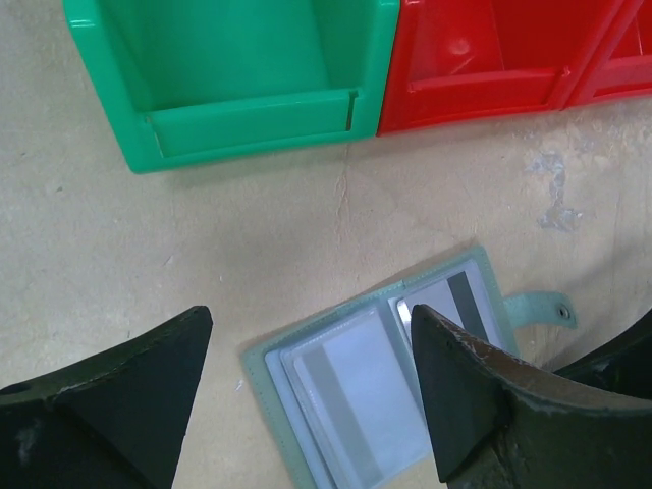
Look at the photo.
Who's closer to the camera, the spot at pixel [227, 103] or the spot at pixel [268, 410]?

Looking at the spot at pixel [227, 103] and the spot at pixel [268, 410], the camera sits closer to the spot at pixel [227, 103].

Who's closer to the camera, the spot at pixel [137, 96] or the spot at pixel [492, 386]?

Looking at the spot at pixel [137, 96] and the spot at pixel [492, 386], the camera sits closer to the spot at pixel [492, 386].

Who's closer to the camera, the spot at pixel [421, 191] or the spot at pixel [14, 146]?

Looking at the spot at pixel [421, 191] and the spot at pixel [14, 146], the camera sits closer to the spot at pixel [14, 146].

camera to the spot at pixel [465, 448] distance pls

The z-distance from the camera to the spot at pixel [465, 448] is 0.091 m.

